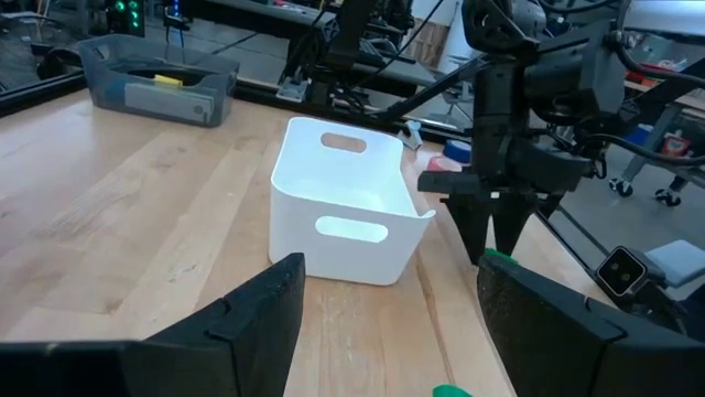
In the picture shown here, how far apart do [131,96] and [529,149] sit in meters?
0.528

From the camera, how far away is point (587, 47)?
11.19 inches

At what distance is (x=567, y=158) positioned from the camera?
0.317m

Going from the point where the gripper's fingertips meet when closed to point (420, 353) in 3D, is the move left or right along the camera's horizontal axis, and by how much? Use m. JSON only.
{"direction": "right", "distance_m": 0.040}

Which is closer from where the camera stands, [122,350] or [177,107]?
[122,350]

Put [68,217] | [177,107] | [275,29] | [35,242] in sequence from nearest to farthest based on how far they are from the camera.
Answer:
1. [35,242]
2. [68,217]
3. [177,107]
4. [275,29]

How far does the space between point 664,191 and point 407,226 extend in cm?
454.5

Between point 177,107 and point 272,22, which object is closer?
point 177,107

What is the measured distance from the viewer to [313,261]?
12.13 inches

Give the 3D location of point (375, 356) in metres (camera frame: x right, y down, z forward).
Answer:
(0.014, 0.114, 0.262)

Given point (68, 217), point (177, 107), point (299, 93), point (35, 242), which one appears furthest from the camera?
point (299, 93)

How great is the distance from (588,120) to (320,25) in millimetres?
621

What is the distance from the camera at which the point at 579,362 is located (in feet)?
0.209

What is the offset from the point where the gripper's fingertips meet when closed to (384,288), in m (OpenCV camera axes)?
(0.017, 0.060, 0.219)

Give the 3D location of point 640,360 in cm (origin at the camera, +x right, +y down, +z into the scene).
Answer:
(4.2, 2.3, 5.2)

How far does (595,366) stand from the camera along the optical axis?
0.197 ft

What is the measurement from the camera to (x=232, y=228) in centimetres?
35.2

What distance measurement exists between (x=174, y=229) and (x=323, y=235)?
14.8 centimetres

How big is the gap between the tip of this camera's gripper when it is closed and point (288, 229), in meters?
0.191

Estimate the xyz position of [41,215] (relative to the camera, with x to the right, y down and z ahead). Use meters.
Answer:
(-0.272, 0.011, 0.305)

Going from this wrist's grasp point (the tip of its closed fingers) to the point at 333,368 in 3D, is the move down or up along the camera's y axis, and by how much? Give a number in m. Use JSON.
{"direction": "down", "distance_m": 0.096}

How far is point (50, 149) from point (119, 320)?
27.6 cm

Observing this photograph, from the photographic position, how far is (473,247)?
0.374m

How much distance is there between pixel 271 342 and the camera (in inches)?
3.04

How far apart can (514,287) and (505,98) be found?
11.91 inches

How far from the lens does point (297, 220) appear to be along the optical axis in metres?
0.281

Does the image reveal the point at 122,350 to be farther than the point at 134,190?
No
